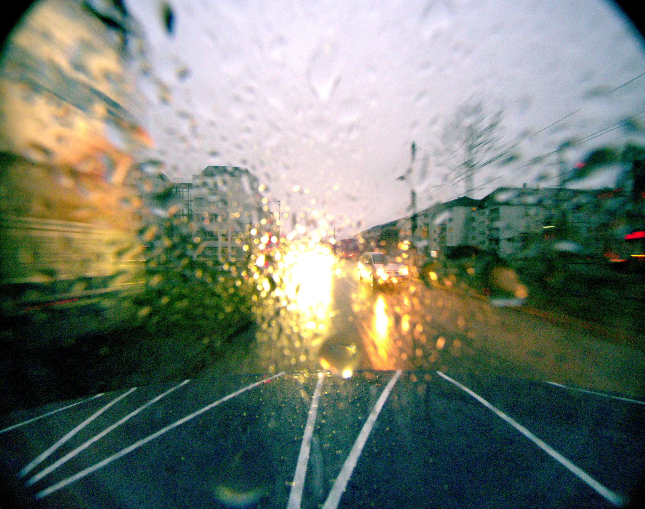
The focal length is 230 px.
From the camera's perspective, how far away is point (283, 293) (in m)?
9.85

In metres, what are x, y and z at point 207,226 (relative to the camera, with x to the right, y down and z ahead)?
(-25.15, -6.70, 49.06)

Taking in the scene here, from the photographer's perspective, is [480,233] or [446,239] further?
[446,239]

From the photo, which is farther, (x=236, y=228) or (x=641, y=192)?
(x=236, y=228)

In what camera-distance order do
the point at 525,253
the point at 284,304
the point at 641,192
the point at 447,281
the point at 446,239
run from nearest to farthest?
1. the point at 284,304
2. the point at 447,281
3. the point at 641,192
4. the point at 525,253
5. the point at 446,239

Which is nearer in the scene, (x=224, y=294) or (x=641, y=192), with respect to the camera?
(x=224, y=294)

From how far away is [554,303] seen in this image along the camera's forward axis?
6469 millimetres

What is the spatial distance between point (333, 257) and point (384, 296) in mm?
45583

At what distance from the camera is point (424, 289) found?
1026 centimetres

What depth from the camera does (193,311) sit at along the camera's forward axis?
5.86 metres

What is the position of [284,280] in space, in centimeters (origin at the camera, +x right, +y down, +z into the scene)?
(-246, 145, 1417)

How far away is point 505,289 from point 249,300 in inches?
388

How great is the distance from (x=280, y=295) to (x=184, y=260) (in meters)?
8.01

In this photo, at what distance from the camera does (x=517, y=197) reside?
5765 centimetres

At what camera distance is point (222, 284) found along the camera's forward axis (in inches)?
445

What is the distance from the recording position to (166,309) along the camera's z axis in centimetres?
591

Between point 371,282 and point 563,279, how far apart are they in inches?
429

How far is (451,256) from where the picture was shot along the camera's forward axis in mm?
61513

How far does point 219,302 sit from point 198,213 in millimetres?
49348

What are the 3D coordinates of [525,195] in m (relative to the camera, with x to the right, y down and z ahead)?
(55.02, -16.82, 61.74)

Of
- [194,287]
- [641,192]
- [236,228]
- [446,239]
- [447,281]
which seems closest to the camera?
[194,287]

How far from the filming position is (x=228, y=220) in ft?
165

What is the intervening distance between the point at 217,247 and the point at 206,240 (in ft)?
8.64
